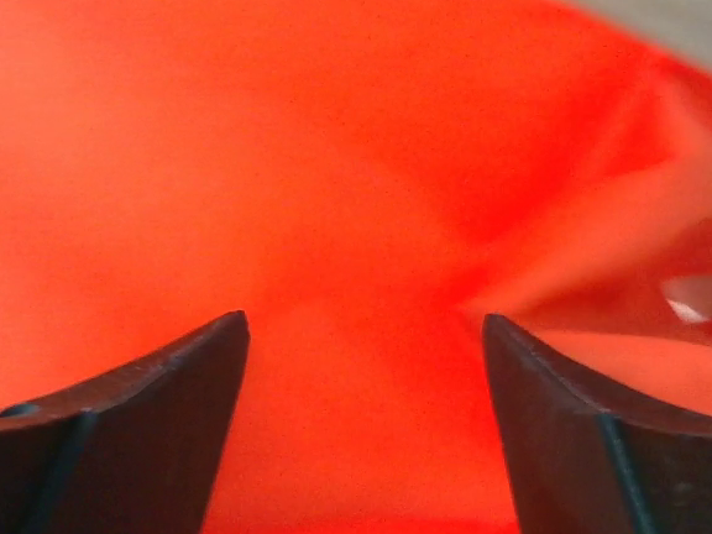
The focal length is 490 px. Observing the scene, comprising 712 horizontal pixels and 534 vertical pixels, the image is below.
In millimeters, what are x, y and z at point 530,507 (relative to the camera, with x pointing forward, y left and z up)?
(100, -37, -50)

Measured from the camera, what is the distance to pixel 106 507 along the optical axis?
7.6 centimetres

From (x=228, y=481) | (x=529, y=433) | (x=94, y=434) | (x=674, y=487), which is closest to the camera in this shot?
(x=674, y=487)

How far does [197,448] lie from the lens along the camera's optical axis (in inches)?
4.35

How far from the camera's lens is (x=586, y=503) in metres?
0.07

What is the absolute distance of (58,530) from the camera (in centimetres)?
6.9

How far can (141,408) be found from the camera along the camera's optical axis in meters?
0.09

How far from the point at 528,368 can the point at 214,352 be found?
0.07 m

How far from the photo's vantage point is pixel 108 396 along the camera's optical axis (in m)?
0.09

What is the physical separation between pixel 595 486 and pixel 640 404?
1.7cm

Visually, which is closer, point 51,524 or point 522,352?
point 51,524

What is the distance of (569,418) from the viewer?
0.258 ft

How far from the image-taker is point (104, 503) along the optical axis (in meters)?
0.08

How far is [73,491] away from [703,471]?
7.8cm

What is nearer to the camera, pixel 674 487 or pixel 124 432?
pixel 674 487

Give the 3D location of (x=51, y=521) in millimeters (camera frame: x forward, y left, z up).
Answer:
(67, 41, -34)

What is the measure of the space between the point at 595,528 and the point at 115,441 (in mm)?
75

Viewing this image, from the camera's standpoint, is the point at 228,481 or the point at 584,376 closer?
the point at 584,376

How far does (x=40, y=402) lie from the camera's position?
83 millimetres

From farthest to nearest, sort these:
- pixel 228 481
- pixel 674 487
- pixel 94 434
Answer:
1. pixel 228 481
2. pixel 94 434
3. pixel 674 487

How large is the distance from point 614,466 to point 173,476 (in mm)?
81

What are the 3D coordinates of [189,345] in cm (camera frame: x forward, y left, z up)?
(11.3, 3.8, -1.8)
